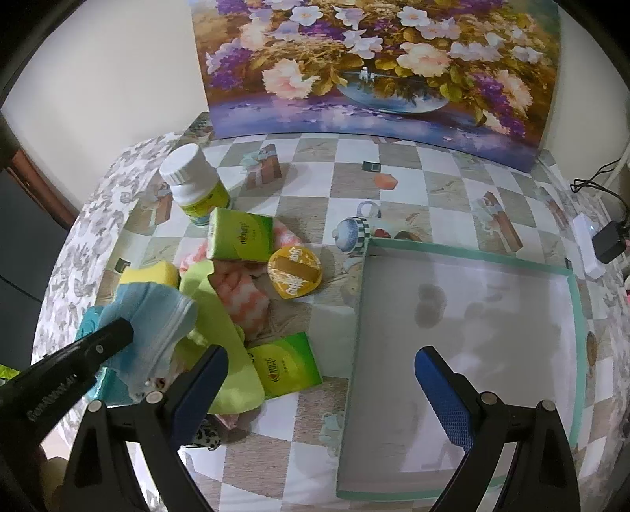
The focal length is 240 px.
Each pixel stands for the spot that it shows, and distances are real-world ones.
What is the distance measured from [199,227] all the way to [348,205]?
0.192 meters

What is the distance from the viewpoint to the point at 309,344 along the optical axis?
195mm

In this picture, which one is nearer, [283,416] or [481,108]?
[283,416]

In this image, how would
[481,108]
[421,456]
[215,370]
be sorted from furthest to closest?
[481,108], [421,456], [215,370]

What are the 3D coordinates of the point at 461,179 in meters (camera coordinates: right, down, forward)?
(0.203, -0.141, 0.282)

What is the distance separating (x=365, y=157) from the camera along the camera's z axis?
30.8 centimetres

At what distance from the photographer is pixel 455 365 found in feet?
0.625

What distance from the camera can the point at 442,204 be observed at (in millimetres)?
266

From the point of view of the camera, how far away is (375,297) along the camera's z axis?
0.734 feet

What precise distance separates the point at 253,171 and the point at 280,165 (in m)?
0.041

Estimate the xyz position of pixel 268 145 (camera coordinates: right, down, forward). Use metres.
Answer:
(-0.081, -0.213, 0.342)

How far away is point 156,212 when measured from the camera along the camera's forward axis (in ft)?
0.990

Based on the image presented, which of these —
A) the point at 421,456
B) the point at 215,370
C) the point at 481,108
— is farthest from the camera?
the point at 481,108

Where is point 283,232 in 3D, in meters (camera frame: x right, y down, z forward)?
(-0.038, -0.047, 0.248)

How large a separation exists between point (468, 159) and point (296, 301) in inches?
13.73

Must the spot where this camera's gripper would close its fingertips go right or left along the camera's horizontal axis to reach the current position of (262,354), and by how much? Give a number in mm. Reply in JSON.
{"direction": "left", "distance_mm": 48}

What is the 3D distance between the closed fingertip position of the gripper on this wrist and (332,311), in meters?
0.098

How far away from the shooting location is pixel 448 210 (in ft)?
0.857

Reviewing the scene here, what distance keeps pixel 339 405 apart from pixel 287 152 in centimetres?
33.7

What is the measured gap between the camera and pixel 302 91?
289mm

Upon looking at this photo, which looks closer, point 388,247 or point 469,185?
point 388,247

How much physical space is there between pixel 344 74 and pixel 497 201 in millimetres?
286

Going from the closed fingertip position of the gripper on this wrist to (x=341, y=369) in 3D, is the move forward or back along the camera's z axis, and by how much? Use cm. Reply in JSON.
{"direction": "forward", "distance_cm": 7.5}

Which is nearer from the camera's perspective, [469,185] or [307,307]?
[307,307]

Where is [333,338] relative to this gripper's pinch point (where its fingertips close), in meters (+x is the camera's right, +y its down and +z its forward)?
(0.012, 0.019, 0.087)

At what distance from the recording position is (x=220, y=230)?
0.201 meters

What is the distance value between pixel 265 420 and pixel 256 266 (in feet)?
0.502
